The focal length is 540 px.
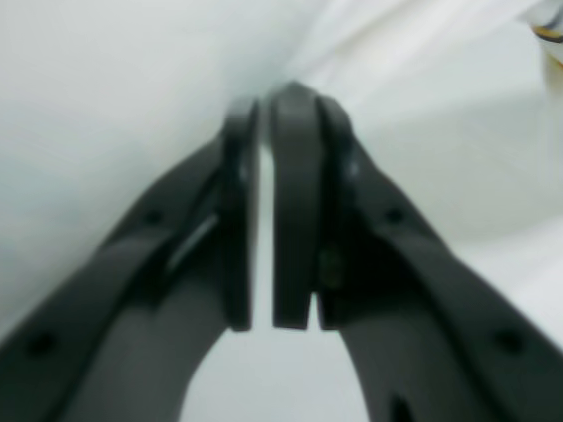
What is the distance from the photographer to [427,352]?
7.1 cm

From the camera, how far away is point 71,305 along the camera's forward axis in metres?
0.069

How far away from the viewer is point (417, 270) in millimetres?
75

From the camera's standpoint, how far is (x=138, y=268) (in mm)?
76

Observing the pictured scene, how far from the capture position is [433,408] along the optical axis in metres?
0.070

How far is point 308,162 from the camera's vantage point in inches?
3.81

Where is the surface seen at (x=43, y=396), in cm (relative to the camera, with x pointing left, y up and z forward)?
(2.4, -1.9, 5.7)

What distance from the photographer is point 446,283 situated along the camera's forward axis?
73 millimetres

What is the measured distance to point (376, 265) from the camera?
85mm

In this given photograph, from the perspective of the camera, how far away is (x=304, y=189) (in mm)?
96

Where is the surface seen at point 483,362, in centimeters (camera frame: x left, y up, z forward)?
(-2.2, -1.6, 6.1)
